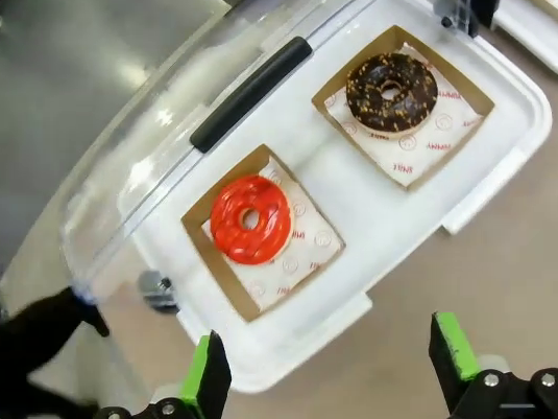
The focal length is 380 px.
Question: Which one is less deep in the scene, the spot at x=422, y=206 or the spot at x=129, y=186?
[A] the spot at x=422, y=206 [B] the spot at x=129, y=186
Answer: B

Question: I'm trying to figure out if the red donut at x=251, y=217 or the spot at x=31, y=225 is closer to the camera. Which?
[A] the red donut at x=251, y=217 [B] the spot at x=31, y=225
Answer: A

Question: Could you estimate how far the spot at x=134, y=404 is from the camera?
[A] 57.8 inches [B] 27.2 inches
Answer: A

